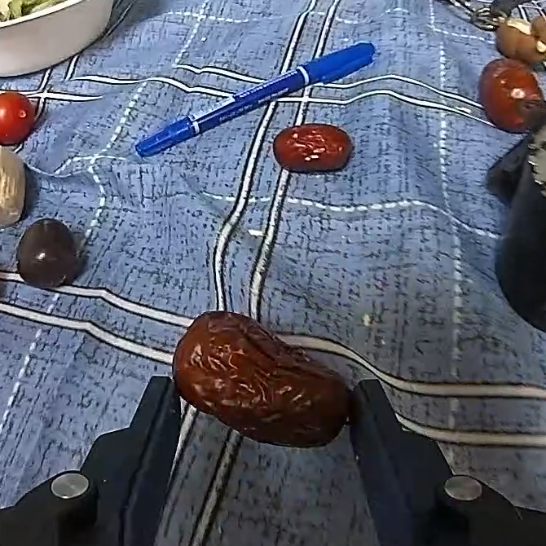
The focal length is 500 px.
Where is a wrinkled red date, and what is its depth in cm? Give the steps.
Pixel: (243, 376)
Opposite edges: (182, 337), (335, 435)
Span in pixels = sqrt((335 - 182)^2 + (435 - 337)^2) = 182 px
Real span: about 4.3 cm
Distance from the camera = focal length * real span / span in pixels = 500 * 4.3 / 182 = 11.8 cm
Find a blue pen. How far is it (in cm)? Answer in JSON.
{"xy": [351, 59], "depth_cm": 25.0}
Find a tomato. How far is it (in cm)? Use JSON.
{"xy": [7, 118], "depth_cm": 23.5}
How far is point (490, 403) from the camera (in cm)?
13.7
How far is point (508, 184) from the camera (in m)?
0.175
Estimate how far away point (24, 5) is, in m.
0.287
